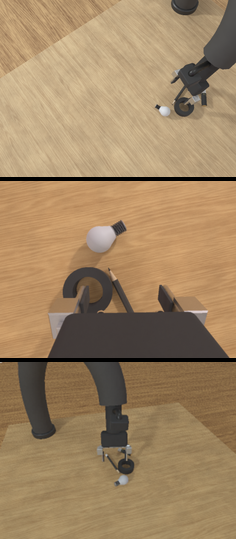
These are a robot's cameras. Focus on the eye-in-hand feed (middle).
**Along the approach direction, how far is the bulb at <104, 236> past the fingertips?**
Approx. 3.4cm.

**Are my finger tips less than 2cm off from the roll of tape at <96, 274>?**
no

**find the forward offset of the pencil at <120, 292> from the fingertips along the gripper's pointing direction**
Looks like 3.1cm.

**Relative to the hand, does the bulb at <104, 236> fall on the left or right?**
It's left for the bulb at <104, 236>.

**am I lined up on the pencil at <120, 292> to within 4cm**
yes

